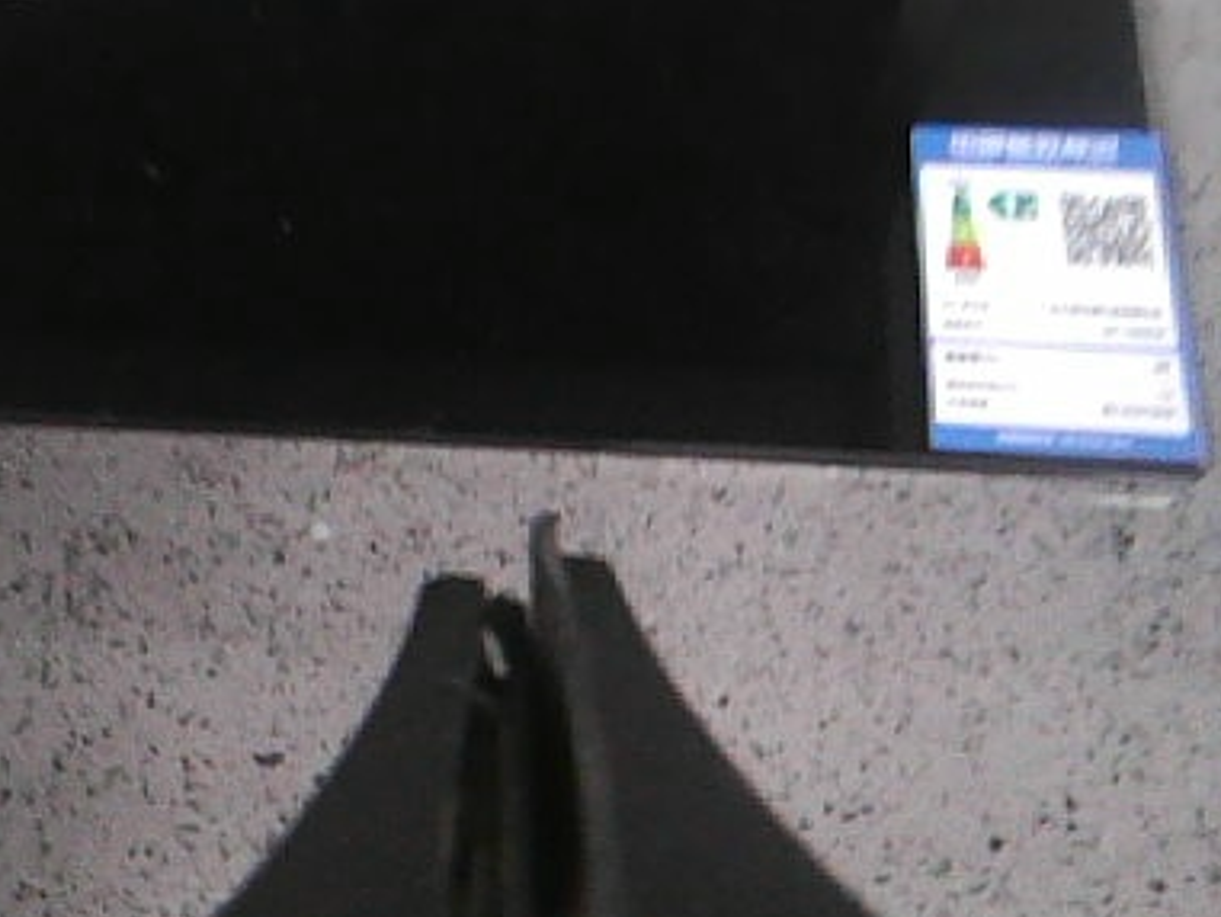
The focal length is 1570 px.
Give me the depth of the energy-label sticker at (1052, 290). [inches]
Roughly 11.5 inches.

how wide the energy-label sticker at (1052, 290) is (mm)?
Around 47 millimetres across.

